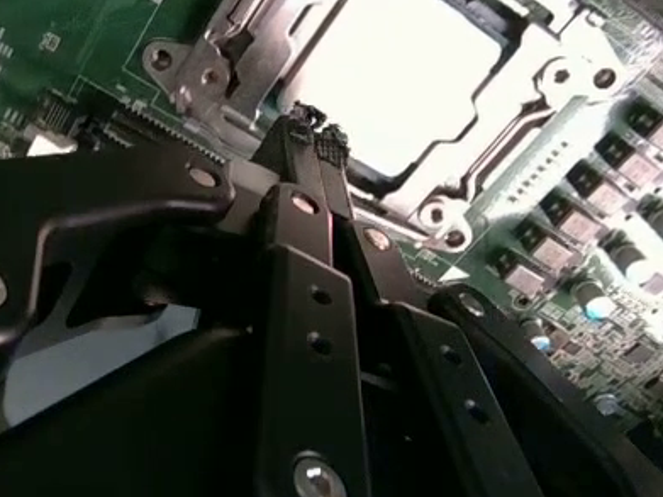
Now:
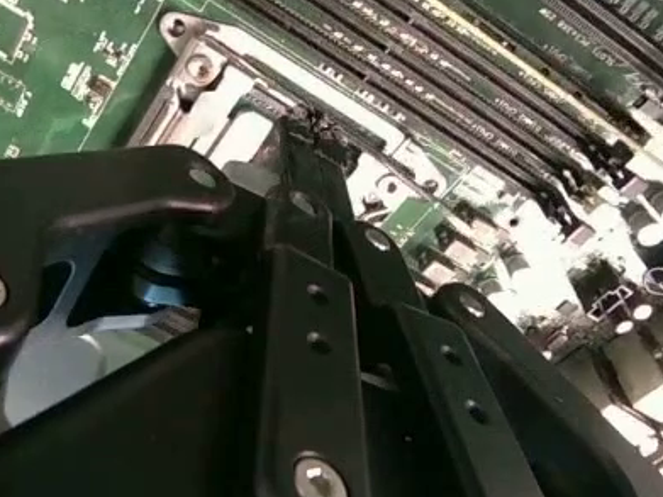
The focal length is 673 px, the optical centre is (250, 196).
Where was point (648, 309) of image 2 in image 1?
out of view
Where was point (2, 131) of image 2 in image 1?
[38, 12]
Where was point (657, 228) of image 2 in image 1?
out of view
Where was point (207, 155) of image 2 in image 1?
[320, 32]
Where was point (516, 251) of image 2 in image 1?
out of view
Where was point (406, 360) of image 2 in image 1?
on the gripper
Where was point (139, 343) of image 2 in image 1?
hidden
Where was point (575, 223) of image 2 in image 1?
out of view
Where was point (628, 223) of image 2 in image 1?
out of view
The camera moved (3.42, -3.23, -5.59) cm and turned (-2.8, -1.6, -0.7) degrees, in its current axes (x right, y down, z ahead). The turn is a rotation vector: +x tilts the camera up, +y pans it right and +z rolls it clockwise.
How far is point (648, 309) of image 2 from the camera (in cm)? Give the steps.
In image 1: out of view, so can't triangulate
Depth by eye ≈ 22.2 cm
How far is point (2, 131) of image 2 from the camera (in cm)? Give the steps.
In image 1: (38, 12)
Lens distortion: small
With the camera's turn undone = (38, 12) rotated by (2.8, 1.6, 0.7) degrees = (58, -25)
Parallax in y = -25 - 131 = -156 px
Pixels from centre = -25 - 196 = -221 px
Depth = (focal length · move down - pixels from centre · move ahead) / parallax = (673 · (-3.23) - (-221) · (-5.59)) / (-156) = (-2173.79 - 1235.39) / (-156) = -3409.18 / (-156) = 21.9 cm
